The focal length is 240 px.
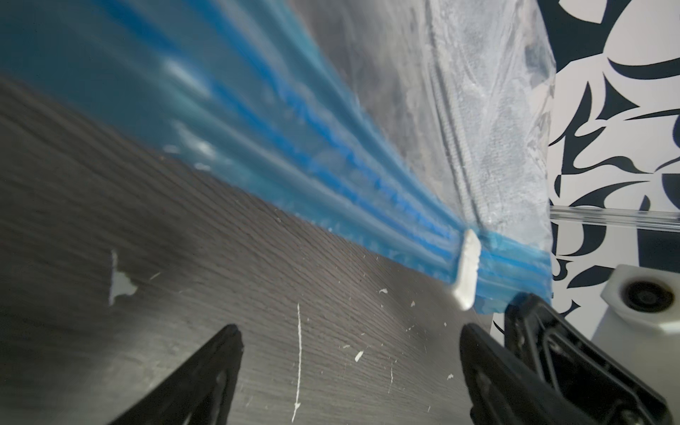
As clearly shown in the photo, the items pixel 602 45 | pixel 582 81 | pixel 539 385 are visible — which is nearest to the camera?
pixel 539 385

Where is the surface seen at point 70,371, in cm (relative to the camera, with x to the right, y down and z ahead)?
(-10.2, 5.8, 8.8)

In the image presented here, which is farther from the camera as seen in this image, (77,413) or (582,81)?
(582,81)

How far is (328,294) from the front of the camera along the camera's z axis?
18.9cm

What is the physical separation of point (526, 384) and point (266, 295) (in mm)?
129

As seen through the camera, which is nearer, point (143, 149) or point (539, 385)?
point (539, 385)

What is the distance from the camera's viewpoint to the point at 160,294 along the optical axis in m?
0.107

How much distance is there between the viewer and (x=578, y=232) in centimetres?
74.6

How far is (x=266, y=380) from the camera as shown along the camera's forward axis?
150mm

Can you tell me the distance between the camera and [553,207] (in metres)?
0.799

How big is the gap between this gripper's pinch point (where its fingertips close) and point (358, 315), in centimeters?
13.1

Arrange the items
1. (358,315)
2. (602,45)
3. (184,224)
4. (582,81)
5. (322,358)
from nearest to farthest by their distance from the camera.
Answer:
(184,224)
(322,358)
(358,315)
(602,45)
(582,81)

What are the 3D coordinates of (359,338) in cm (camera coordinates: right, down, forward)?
(1.3, 11.7, 22.1)

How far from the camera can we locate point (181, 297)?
0.372ft

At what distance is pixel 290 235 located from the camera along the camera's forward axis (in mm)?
159

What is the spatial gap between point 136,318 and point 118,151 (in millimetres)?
66

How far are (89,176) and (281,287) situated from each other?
0.344ft

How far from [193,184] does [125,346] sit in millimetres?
69

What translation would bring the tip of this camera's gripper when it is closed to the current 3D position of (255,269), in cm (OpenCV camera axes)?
(-5.4, -1.4, 4.6)

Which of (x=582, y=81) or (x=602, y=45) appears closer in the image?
(x=602, y=45)

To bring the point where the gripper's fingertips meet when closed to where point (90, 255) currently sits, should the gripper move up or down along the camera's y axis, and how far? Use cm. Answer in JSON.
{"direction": "up", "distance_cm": 3.2}

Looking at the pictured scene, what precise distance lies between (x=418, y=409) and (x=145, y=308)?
369 millimetres

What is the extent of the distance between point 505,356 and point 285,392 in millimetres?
146

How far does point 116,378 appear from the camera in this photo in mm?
98

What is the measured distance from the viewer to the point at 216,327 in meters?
0.127

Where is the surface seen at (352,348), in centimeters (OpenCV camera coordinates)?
(0.6, 12.1, 21.4)

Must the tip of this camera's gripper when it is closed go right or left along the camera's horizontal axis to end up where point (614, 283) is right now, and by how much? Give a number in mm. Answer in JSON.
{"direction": "right", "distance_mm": 176}
